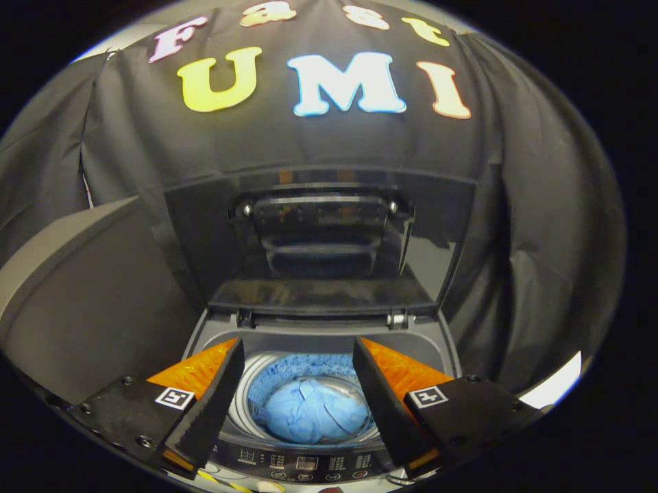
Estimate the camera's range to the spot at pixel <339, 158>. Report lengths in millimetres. 651mm.
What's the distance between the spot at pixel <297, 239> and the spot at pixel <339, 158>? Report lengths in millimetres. 525mm.
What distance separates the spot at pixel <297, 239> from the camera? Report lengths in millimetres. 230mm.
